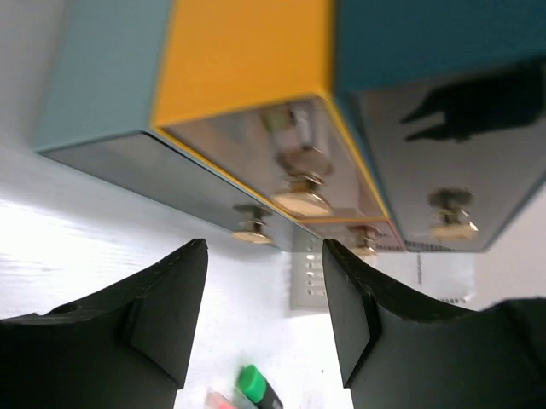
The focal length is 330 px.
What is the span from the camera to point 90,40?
0.166 meters

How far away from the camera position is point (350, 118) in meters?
0.113

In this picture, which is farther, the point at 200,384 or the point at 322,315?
the point at 322,315

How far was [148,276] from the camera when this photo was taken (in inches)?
3.90

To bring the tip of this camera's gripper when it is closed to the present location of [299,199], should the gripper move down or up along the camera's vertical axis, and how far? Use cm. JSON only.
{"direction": "up", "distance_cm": 2.1}

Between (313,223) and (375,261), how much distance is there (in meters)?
0.404

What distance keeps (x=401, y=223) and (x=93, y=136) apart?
21.2cm

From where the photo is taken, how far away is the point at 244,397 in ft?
1.113

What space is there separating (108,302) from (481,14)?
11.9 cm

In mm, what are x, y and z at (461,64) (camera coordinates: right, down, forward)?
(49, -38, 87)

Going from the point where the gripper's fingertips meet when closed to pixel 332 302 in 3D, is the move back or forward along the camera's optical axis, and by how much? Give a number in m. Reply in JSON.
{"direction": "back", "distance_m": 0.028}

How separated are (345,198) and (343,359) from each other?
113 mm

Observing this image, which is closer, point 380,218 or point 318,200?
point 318,200

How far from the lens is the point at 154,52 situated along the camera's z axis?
0.455ft

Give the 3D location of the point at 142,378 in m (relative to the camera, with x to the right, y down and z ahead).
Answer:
(-0.032, 0.041, 0.079)

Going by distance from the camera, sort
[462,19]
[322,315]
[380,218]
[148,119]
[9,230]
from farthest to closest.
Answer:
1. [322,315]
2. [380,218]
3. [9,230]
4. [148,119]
5. [462,19]

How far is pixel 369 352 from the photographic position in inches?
2.90

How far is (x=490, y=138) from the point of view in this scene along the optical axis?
0.123 metres

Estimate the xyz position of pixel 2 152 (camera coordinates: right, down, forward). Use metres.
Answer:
(-0.129, -0.027, 0.156)

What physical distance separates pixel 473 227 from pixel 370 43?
15.7cm

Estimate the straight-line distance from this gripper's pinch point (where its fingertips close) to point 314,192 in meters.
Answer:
0.042

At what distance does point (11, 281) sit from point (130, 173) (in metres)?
0.076

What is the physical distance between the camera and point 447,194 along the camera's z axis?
187 millimetres

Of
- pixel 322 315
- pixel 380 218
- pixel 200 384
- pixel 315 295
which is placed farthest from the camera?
pixel 322 315

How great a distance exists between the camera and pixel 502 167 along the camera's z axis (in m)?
0.147

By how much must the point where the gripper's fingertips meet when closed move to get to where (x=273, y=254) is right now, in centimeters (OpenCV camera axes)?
(0.3, 4.1, 27.5)

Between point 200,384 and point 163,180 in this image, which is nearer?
point 163,180
